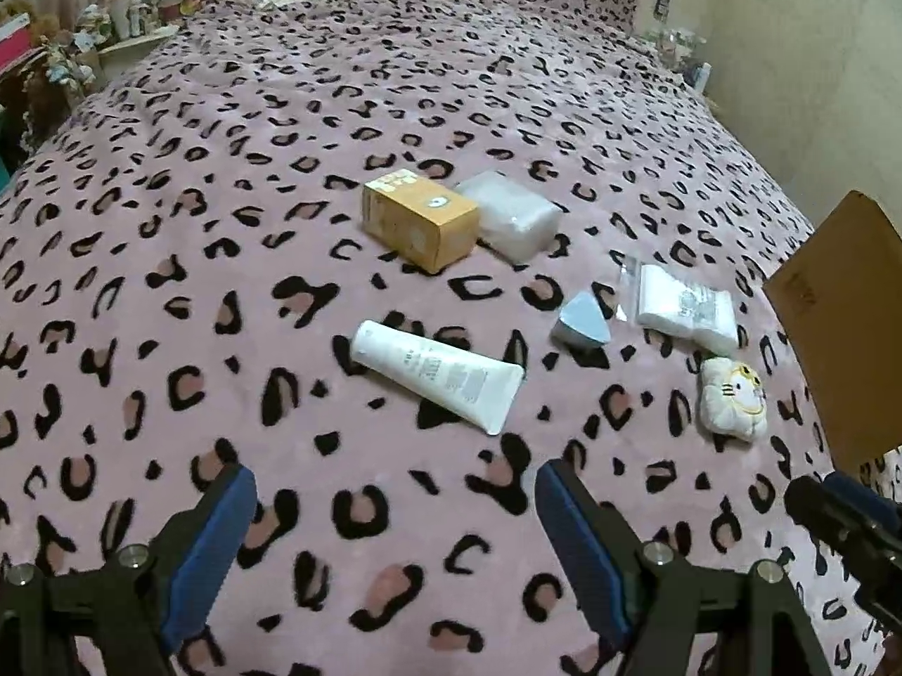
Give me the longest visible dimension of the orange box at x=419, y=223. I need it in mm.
It's 98 mm long.

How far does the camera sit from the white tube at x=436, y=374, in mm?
The camera is 259 mm from the white tube at x=436, y=374.

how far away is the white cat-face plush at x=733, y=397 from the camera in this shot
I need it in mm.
252 mm.

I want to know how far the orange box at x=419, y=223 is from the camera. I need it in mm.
The orange box at x=419, y=223 sits about 299 mm away.

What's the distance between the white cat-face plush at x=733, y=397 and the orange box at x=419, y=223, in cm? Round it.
Estimated: 27 cm.

